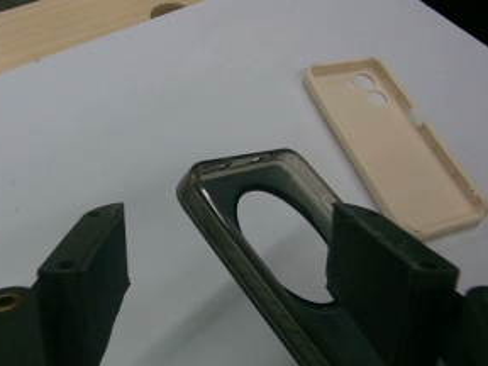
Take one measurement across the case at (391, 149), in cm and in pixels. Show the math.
Physical size ≈ 16.9 cm
Opposite edges: (327, 64), (452, 229)
Size in the image = √((452 − 327)² + (229 − 64)²) = 207 px
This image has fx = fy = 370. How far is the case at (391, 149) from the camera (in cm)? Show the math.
Distance from the camera = focal length × physical size / size in the image = 370 × 16.9 / 207 = 30.2 cm
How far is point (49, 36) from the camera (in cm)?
33.8
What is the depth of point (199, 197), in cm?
11.7
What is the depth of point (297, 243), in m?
0.24
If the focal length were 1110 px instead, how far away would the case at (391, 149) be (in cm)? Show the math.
Distance from the camera = focal length × physical size / size in the image = 1110 × 16.9 / 207 = 90.6 cm
